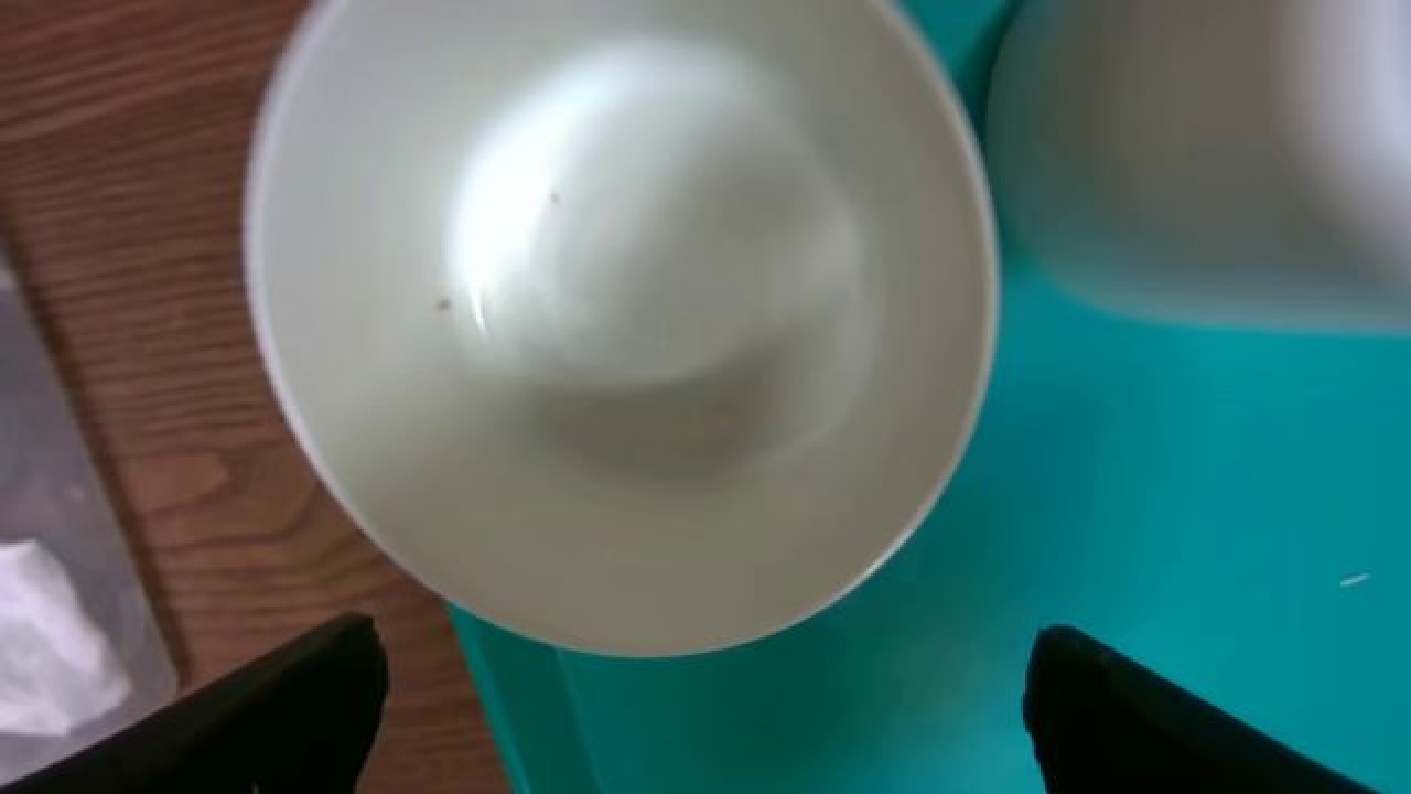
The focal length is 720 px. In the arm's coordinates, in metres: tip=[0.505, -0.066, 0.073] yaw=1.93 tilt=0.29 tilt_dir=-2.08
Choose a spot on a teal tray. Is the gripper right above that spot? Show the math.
Teal tray: pixel (1173, 506)
Spot straight below the gripper: (745, 530)
Gap right in the image: about 0.085 m
Gap up in the image: about 0.000 m
Image right, in the arm's axes = (cos(yaw), sin(yaw)) = (cos(1.93), sin(1.93)) = (-0.352, 0.936)
Image up, in the arm's axes = (-sin(yaw), cos(yaw)) = (-0.936, -0.352)
Move = gap right * image right + gap up * image up = 0.085 * (-0.352, 0.936) + 0.000 * (-0.936, -0.352) = (-0.030, 0.080) m
New position = tip + move = (0.505, -0.066) + (-0.030, 0.080) = (0.475, 0.014) m
Length of the move = sqrt((-0.030)^2 + 0.080^2) = 0.085 m
Lined up (within 0.02 m)? 0.085 >= 0.02, so no
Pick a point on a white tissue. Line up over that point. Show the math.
White tissue: pixel (67, 684)
Spot straight below the gripper: (745, 530)
Gap right in the image: about -0.196 m
Gap up in the image: about -0.074 m
Image right, in the arm's axes = (cos(yaw), sin(yaw)) = (cos(1.93), sin(1.93)) = (-0.352, 0.936)
Image up, in the arm's axes = (-sin(yaw), cos(yaw)) = (-0.936, -0.352)
Move = gap right * image right + gap up * image up = -0.196 * (-0.352, 0.936) + (-0.074) * (-0.936, -0.352) = (0.138, -0.157) m
New position = tip + move = (0.505, -0.066) + (0.138, -0.157) = (0.643, -0.223) m
Length of the move = sqrt(0.138^2 + (-0.157)^2) = 0.209 m
Lined up before the move (within 0.02 m)? 0.209 >= 0.02, so no
